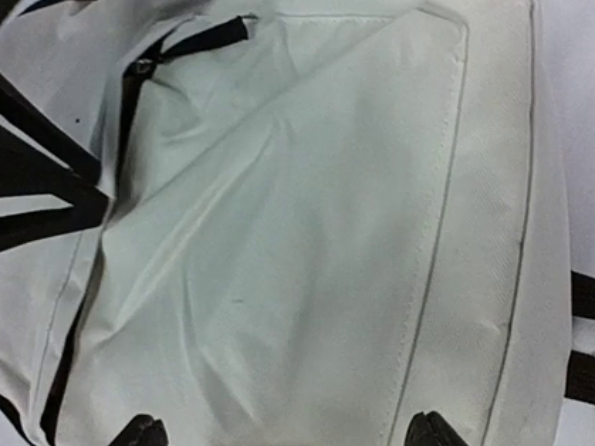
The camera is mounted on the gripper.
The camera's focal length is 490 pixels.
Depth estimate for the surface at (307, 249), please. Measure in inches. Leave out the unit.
7.1

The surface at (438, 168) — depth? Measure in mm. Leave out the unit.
175

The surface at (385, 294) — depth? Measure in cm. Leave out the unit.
17.4

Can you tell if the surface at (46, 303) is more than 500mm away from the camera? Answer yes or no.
no

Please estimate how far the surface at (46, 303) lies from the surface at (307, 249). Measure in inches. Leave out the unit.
6.6

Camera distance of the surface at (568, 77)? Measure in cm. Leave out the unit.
25.7

